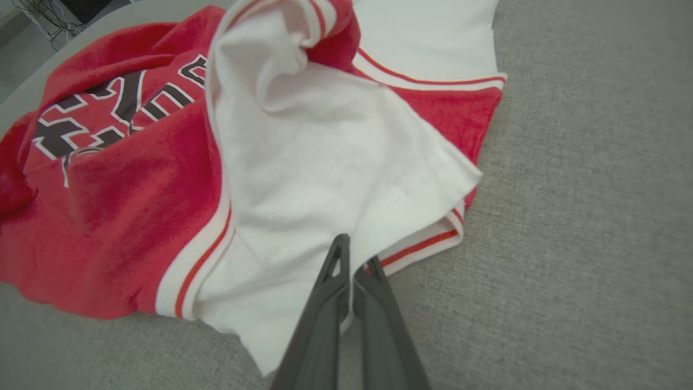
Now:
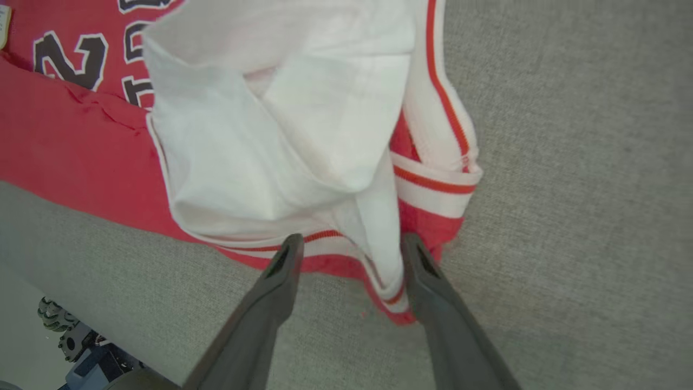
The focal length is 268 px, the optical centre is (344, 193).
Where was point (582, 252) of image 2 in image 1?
out of view
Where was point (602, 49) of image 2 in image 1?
out of view
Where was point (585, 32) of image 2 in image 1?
out of view
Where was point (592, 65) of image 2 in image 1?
out of view
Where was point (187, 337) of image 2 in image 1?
out of view
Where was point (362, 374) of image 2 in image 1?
out of view
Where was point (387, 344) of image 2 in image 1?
out of view
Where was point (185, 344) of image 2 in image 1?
out of view
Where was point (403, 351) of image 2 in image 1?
out of view
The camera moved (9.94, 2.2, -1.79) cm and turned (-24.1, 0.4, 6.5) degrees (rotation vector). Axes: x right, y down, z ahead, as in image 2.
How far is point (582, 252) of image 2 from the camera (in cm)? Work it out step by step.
In image 1: out of view, so can't triangulate
Depth by eye ≈ 9.8 cm
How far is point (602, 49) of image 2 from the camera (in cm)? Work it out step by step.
In image 1: out of view, so can't triangulate
Depth by eye ≈ 10.0 cm
